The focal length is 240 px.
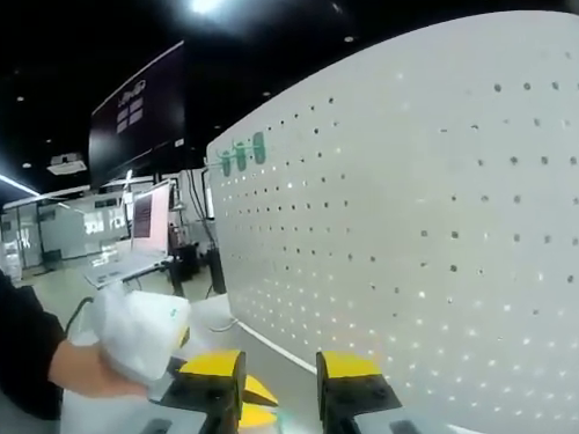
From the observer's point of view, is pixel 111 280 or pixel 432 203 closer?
pixel 432 203

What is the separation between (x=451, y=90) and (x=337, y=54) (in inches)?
118.89

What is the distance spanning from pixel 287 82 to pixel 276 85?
0.16 m

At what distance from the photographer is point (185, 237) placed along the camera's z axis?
4604 millimetres

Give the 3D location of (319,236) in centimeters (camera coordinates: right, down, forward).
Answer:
(3.2, 2.1, 26.0)

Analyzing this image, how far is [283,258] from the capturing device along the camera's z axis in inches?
12.39

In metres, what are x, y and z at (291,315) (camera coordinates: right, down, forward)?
(0.003, 0.135, 0.319)

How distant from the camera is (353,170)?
21.6 cm

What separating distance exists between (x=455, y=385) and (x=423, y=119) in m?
0.23

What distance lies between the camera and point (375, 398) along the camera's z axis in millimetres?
58

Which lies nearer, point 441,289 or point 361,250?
point 441,289

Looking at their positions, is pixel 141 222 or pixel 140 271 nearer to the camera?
pixel 140 271

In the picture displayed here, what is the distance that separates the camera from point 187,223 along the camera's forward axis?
464.5 centimetres

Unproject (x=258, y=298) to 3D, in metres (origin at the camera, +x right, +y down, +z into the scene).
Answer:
(-0.049, 0.132, 0.381)

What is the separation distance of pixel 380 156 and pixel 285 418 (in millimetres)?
289

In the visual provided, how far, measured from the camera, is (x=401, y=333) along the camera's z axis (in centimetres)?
19.1

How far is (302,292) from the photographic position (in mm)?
294

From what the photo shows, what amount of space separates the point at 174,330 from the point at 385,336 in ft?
0.62

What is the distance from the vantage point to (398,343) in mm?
194

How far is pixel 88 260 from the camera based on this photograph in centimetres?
410.3

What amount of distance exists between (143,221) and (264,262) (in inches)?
26.39

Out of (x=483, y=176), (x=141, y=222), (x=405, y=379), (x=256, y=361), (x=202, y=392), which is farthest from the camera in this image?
(x=141, y=222)

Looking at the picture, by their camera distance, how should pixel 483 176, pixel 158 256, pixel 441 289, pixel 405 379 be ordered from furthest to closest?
pixel 158 256
pixel 405 379
pixel 441 289
pixel 483 176
